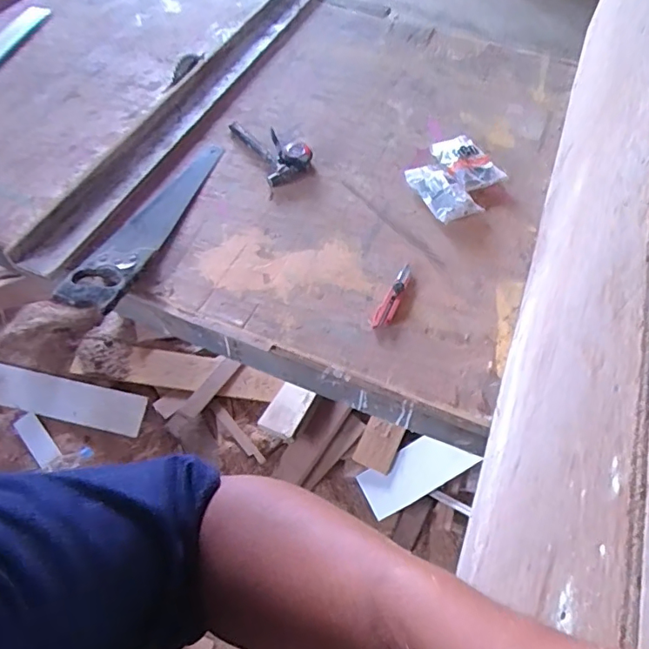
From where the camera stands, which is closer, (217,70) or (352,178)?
(352,178)

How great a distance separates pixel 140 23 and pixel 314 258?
1.16 m

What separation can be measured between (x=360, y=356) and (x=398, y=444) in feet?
2.38

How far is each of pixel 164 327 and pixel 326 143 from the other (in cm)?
64.0

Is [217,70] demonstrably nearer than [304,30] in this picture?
Yes

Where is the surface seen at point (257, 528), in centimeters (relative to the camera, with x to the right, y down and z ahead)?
(-3.6, 11.0, 27.4)

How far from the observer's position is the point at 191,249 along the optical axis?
3.527 feet

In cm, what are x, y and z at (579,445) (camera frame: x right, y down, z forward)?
(20.9, 9.9, 41.8)

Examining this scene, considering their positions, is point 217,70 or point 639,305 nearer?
point 639,305

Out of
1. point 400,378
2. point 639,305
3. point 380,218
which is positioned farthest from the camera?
point 380,218

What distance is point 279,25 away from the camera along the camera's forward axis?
1.54 m

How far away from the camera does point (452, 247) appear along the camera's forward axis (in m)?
1.13

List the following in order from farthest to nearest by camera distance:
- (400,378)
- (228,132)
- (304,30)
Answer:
(304,30), (228,132), (400,378)

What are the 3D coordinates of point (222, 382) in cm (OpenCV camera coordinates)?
(-34.7, 19.7, 173.4)

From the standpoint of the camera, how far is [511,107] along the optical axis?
1.42m

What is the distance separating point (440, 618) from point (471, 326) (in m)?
0.80

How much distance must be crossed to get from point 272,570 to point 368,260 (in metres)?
0.84

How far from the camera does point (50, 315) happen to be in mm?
1892

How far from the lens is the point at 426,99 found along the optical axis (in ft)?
4.64

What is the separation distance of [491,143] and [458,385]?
0.70m

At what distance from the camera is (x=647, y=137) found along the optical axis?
0.53m

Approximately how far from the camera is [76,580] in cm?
24.3

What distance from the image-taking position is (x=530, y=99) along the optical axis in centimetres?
143.1
